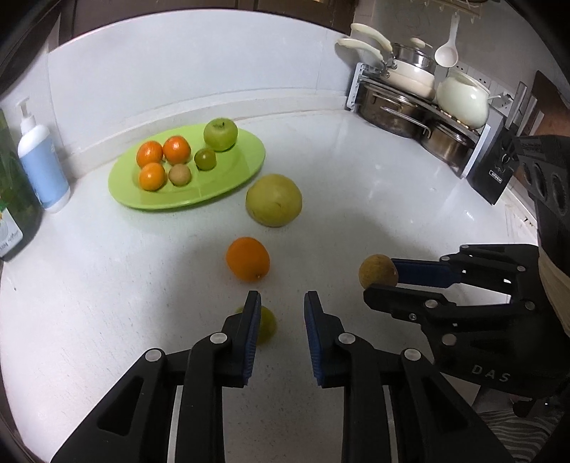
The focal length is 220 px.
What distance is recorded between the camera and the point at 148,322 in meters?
0.137

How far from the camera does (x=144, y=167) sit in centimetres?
20.7

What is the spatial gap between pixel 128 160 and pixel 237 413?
0.331m

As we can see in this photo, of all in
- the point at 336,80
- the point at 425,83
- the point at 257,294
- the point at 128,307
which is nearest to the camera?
the point at 257,294

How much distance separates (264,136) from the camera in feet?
1.162

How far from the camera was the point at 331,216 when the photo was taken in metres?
0.235

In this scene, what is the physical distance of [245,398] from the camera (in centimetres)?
11.5

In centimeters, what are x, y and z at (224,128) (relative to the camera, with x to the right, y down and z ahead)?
(-7.8, -15.5, 26.3)

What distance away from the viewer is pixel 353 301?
0.562 ft

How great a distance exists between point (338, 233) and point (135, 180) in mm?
255

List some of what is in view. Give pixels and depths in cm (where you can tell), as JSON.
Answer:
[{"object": "black box", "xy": [493, 171]}, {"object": "small green fruit", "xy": [267, 322], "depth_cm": 14.5}, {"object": "apple", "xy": [220, 134], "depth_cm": 26.2}, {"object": "green plate", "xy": [221, 175], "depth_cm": 25.1}, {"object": "large yellow-green fruit", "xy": [273, 200], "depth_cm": 18.3}]

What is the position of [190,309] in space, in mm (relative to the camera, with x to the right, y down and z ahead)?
(-70, 52, 150)

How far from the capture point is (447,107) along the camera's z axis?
0.342 m

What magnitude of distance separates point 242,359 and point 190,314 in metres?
0.096

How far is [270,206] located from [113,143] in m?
0.320

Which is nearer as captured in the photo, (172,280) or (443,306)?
(443,306)

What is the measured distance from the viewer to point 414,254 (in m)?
0.214

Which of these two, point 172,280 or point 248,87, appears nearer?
point 172,280
